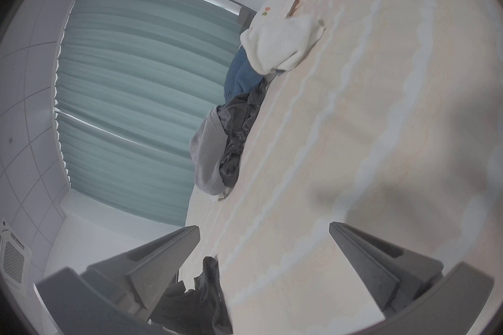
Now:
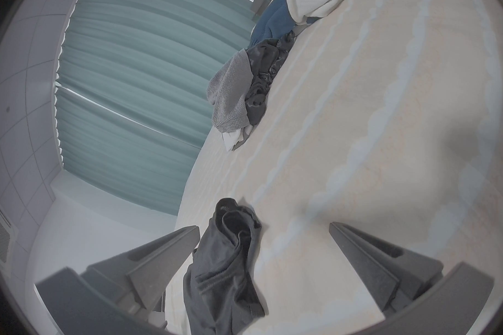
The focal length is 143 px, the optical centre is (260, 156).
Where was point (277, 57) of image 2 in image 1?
[248, 114]
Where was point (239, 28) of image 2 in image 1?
[228, 44]
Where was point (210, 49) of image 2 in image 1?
[201, 68]
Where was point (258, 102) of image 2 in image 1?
[231, 169]
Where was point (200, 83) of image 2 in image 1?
[194, 102]
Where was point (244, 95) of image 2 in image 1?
[219, 162]
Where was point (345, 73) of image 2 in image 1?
[284, 191]
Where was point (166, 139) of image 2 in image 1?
[167, 157]
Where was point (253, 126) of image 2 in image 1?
[230, 188]
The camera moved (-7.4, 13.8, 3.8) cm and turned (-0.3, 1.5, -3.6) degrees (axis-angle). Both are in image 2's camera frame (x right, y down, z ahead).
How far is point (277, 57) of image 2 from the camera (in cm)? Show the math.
Match in image 1: (248, 114)
Lens distortion: too large to triangulate
Depth by eye ≈ 30.9 cm
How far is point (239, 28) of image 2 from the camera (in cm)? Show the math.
Match in image 1: (228, 44)
Lens distortion: too large to triangulate
Depth by eye ≈ 110.0 cm
